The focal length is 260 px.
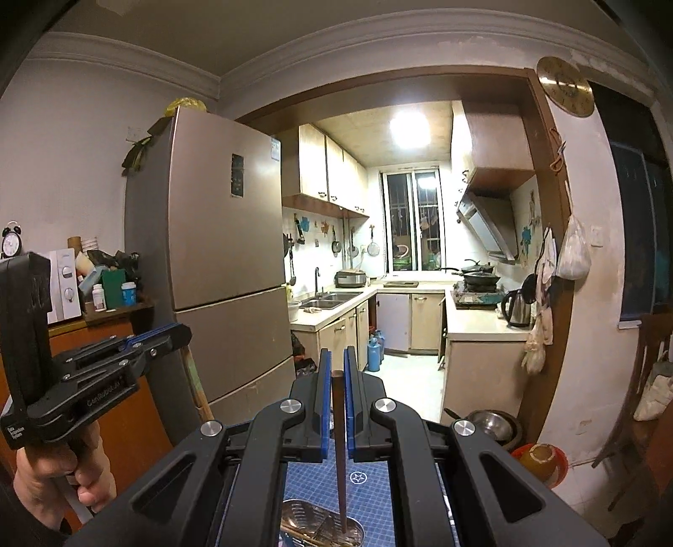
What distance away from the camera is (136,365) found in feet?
0.386

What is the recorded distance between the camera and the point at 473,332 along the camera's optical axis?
1234 millimetres

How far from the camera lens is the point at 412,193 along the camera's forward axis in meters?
3.085

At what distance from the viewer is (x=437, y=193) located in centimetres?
297.8

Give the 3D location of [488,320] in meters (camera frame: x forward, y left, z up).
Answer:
(1.388, -0.933, -0.208)

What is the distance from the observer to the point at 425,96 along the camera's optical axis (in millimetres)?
1048

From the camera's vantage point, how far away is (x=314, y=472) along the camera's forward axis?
1.709 ft

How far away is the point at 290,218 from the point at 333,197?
17.36 inches

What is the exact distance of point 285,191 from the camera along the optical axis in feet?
5.772

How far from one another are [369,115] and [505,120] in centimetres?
111.8

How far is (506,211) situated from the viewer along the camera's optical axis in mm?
1565

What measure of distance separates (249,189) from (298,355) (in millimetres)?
1083

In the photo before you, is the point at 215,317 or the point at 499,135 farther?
the point at 499,135

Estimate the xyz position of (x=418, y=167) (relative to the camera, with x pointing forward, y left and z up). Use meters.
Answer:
(2.923, -1.047, 1.499)

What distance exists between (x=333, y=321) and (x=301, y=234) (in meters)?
1.025

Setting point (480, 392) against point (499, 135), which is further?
point (480, 392)

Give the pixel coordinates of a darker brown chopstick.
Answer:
[341, 463]

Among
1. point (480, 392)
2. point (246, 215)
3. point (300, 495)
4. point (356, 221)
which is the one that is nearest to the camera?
point (300, 495)

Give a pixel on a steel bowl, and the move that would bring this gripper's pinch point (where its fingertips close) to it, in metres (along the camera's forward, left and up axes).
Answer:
(492, 423), offset (0.985, -0.882, -0.735)

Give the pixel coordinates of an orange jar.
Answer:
(543, 459)
